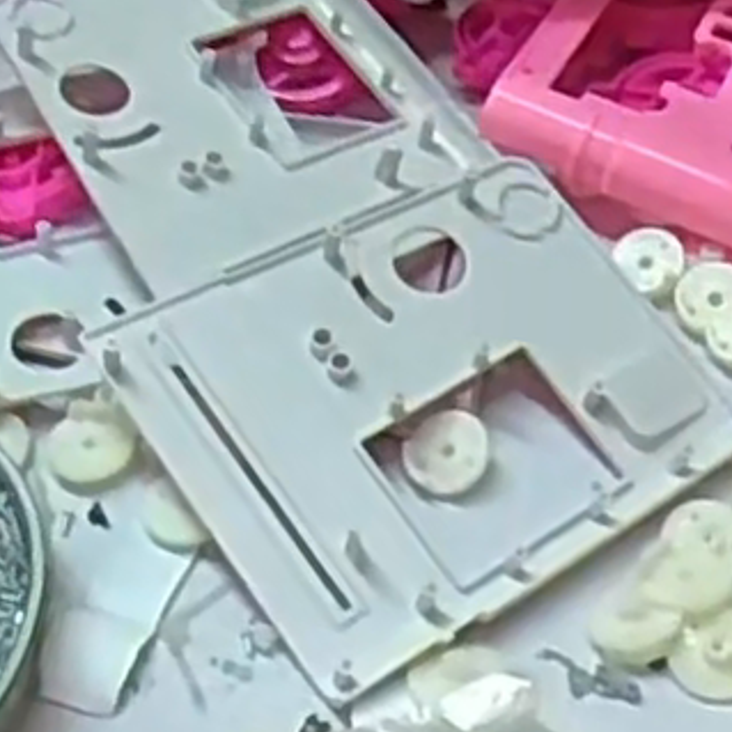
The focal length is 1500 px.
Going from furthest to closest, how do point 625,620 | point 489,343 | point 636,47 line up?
1. point 636,47
2. point 489,343
3. point 625,620

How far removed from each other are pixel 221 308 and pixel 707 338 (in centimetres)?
14.1

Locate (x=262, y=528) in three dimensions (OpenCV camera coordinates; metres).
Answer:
(-0.026, 0.041, 0.376)

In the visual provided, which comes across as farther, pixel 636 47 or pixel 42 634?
pixel 636 47

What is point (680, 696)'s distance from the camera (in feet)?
1.158

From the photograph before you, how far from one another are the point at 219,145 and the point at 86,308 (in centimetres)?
6.5

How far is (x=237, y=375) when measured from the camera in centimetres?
39.2

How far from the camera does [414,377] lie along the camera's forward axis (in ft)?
1.314

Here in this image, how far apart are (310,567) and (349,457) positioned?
0.032 metres

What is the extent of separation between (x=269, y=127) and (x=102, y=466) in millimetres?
126

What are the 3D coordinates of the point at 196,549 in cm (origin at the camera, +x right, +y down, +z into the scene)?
(-4.3, 4.7, 38.2)

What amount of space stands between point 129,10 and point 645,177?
0.172 m

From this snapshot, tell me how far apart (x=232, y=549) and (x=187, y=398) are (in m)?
0.042

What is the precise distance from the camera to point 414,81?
478 millimetres

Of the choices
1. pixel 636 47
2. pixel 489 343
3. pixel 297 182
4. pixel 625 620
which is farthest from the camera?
pixel 636 47

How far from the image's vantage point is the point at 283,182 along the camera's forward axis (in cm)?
45.3

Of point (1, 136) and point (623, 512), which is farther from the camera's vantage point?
point (1, 136)

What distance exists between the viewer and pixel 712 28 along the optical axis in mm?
487

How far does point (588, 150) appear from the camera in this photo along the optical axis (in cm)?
45.0

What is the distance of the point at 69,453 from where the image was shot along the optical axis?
403 millimetres

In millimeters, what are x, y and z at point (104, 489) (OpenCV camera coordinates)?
(-69, 33, 398)

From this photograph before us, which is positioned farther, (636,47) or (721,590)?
(636,47)

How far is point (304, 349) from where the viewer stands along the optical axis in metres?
0.398
